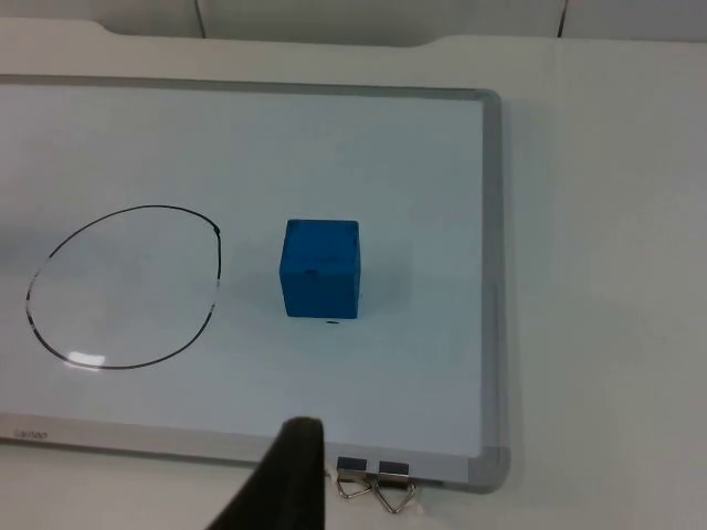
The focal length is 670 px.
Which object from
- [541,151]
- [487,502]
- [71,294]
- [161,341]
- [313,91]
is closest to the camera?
[487,502]

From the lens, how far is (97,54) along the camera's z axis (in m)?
0.715

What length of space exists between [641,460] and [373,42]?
0.525 m

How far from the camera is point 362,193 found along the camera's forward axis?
1.779 ft

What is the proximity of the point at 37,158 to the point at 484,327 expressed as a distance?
16.51 inches

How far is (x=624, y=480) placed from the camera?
383mm

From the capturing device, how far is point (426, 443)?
1.312 ft

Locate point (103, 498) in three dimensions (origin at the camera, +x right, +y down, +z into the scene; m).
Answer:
(-0.144, 0.125, 0.394)

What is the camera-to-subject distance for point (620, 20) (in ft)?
2.210

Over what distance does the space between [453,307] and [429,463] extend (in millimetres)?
116

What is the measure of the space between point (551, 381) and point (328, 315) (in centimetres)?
15.1

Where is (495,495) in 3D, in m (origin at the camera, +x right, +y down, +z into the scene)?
(0.081, 0.119, 0.382)

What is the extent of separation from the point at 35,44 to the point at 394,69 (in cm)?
39.4

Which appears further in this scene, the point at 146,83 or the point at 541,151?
the point at 146,83

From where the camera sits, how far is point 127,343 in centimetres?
46.1

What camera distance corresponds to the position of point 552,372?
43.1 cm

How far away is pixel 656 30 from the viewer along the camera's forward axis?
2.219 feet

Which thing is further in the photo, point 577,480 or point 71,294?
point 71,294

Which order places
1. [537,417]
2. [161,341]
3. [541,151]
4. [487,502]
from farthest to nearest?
1. [541,151]
2. [161,341]
3. [537,417]
4. [487,502]

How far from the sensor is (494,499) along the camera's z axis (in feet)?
1.246

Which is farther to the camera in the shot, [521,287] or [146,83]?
[146,83]

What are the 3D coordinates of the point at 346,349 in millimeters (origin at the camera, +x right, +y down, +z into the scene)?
(-4, 44, 446)

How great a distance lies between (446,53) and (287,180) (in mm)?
239
